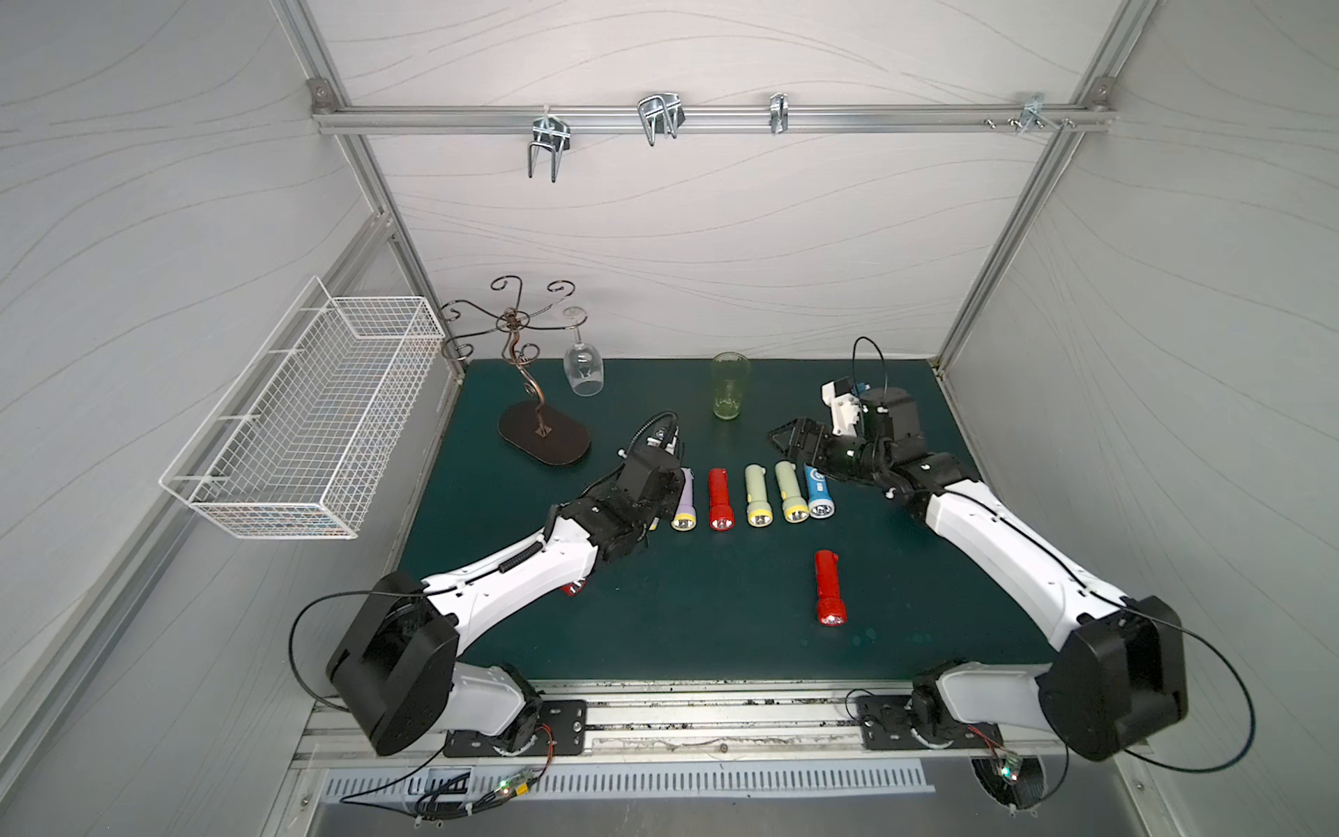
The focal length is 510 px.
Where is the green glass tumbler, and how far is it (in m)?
(728, 370), 1.060 m
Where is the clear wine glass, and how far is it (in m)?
(585, 364), 0.915 m
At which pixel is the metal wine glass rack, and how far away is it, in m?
(515, 323), 0.864 m
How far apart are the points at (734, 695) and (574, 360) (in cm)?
60.8
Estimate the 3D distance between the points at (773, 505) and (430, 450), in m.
0.76
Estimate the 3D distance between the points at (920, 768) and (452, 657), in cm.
67.8
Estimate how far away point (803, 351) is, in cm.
125.2
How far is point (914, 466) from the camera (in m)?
0.60
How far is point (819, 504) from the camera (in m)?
0.96
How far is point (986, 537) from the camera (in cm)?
51.6
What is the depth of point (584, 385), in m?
0.98
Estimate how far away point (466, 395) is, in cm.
119.1
